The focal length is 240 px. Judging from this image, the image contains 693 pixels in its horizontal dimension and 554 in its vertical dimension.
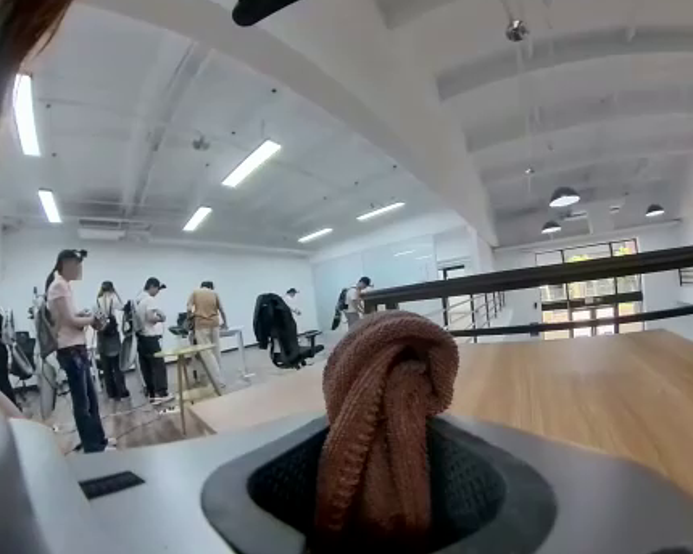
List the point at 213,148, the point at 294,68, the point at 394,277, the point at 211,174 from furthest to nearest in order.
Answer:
the point at 394,277, the point at 211,174, the point at 213,148, the point at 294,68

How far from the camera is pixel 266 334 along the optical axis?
308.5 cm

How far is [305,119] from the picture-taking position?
3760 mm

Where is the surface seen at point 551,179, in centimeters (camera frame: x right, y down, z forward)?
(503.7, -255.2, 467.0)

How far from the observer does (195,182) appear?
16.695 feet

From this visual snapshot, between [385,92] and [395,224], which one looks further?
[395,224]

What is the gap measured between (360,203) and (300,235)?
87.67 inches

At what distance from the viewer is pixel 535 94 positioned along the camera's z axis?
8.888 ft

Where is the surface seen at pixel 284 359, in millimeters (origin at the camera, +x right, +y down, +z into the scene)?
(-812, 1057, 3039)

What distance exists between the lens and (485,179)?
5.251m

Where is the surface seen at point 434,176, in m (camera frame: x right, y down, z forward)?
(0.996, -1.188, 2.629)

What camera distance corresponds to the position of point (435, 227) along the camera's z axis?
21.844 ft

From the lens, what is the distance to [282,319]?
121.27 inches

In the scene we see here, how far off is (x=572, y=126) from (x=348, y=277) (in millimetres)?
6745

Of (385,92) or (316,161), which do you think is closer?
(385,92)

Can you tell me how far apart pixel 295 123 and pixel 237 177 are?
52.22 inches

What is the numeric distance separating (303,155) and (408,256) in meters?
3.909

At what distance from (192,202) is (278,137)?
3309 mm

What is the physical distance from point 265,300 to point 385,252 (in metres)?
4.763

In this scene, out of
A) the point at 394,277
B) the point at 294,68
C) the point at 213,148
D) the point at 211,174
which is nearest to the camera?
the point at 294,68

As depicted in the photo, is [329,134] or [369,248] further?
[369,248]

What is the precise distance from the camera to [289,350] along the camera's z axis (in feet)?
10.072

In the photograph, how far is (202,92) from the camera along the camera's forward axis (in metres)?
2.794
